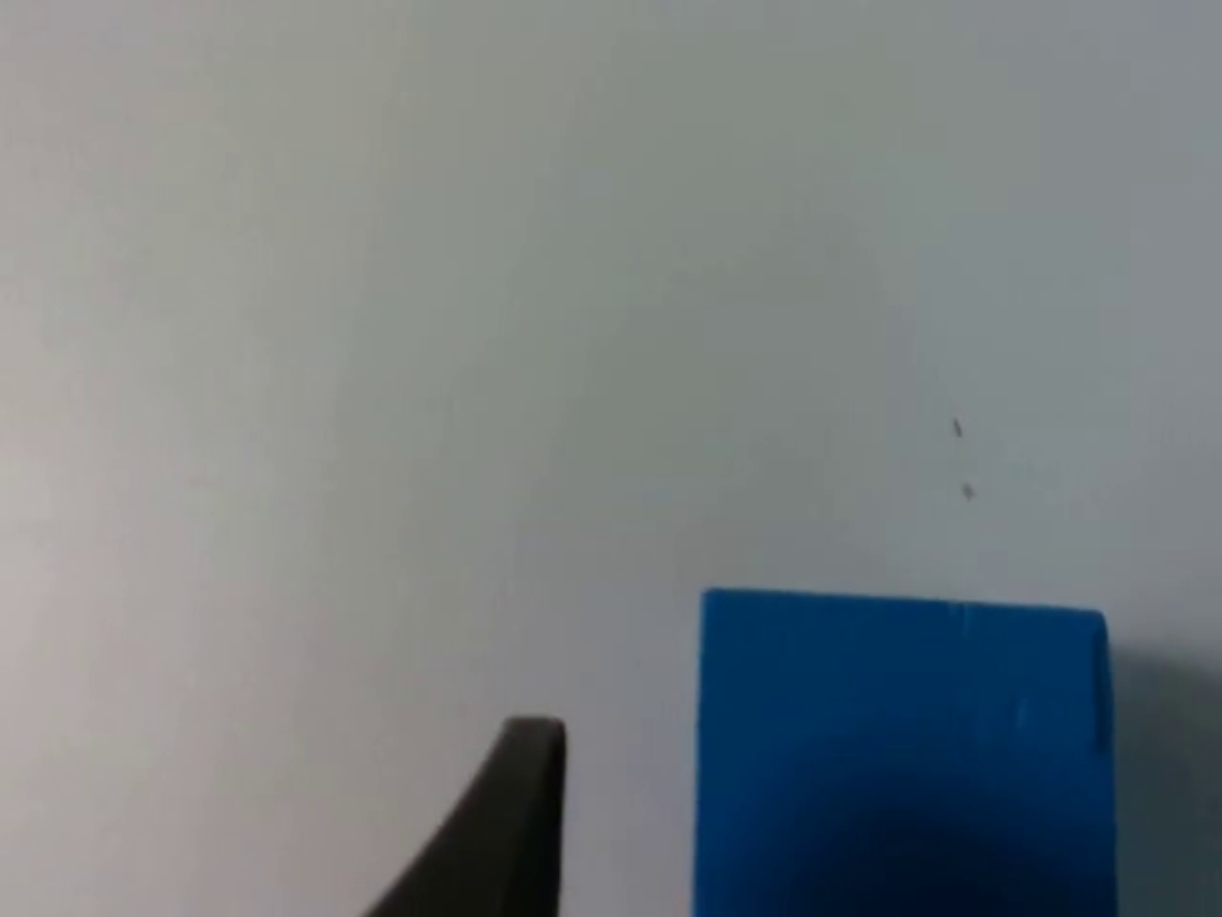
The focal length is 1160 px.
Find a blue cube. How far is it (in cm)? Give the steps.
Location: (900, 755)
Opposite edges: (697, 753), (1114, 753)
Apparent span = 1114 - 697 = 417 px
Real span ≈ 4.7 cm
Distance from the camera = focal length × real span / apparent span = 1160 × 4.7 / 417 = 13.1 cm
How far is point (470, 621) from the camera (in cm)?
20.3
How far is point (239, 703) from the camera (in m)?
0.207
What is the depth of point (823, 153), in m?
0.209
